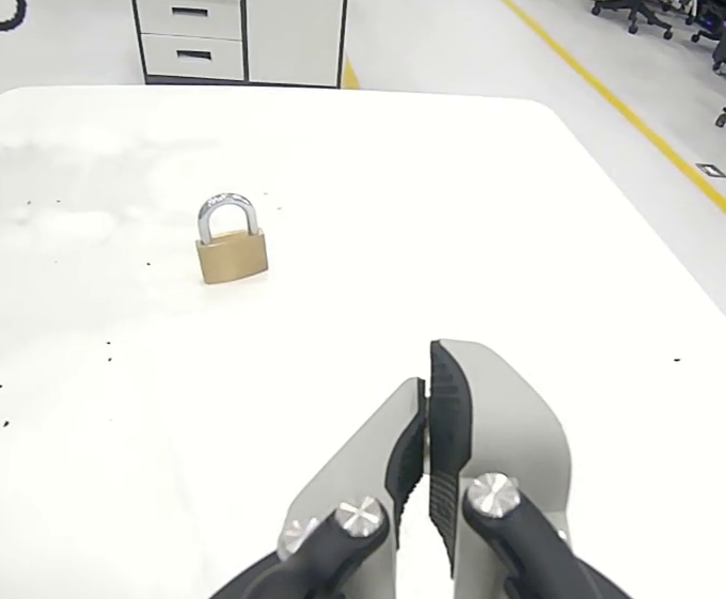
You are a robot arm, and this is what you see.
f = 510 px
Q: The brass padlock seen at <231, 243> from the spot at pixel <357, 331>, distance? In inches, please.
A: 4.0 in.
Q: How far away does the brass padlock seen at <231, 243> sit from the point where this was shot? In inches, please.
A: 13.8 in.
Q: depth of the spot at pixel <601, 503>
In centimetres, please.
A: 25.4 cm.
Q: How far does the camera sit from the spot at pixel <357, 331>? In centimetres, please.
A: 33.5 cm.
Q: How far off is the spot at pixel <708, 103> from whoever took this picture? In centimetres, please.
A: 287.0 cm.
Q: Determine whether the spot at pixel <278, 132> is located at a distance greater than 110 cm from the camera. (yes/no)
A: No.
